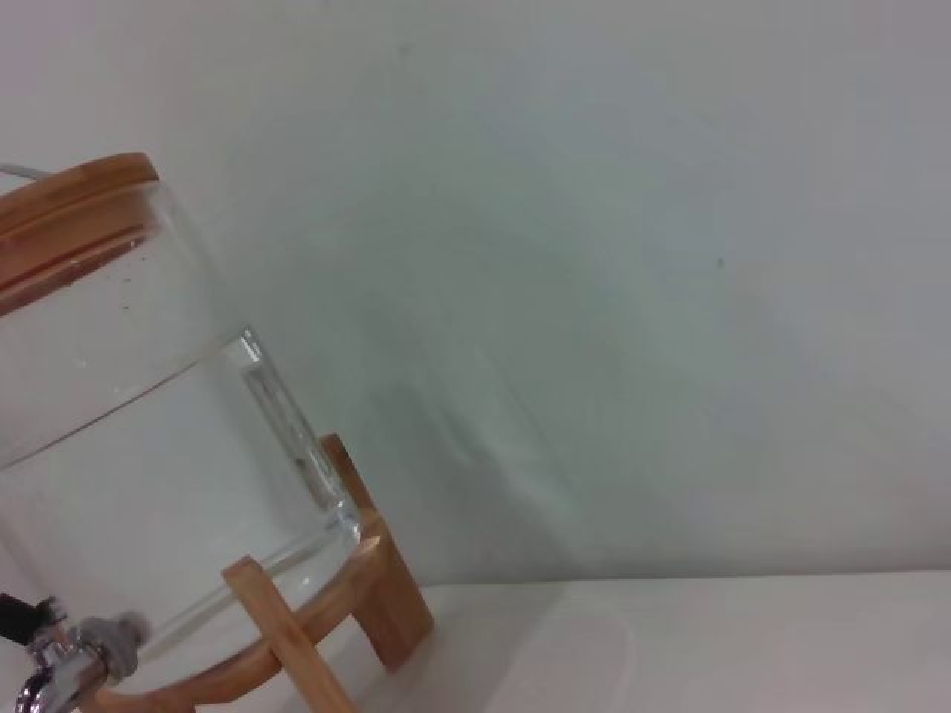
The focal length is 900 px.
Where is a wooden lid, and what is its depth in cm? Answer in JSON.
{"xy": [67, 223], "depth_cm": 38.3}
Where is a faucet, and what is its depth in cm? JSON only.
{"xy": [94, 654], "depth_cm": 40.6}
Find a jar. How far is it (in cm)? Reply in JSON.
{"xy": [164, 459], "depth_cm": 40.2}
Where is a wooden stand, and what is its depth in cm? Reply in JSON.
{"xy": [388, 620], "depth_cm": 55.1}
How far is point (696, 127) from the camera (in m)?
0.381
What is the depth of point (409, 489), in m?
0.608
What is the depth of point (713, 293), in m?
0.414
